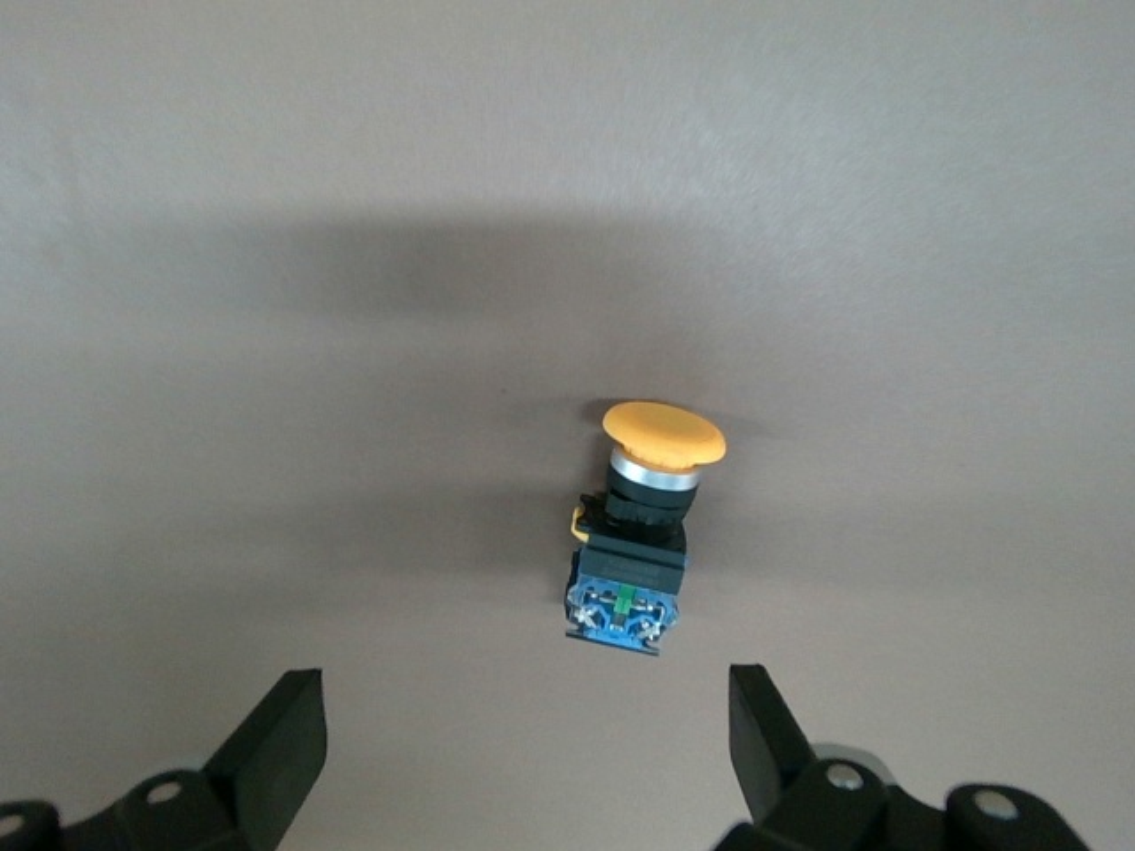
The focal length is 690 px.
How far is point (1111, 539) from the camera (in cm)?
23.7
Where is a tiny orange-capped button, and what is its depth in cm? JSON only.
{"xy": [667, 438], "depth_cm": 20.9}
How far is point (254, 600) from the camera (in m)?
0.26
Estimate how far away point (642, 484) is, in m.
0.21
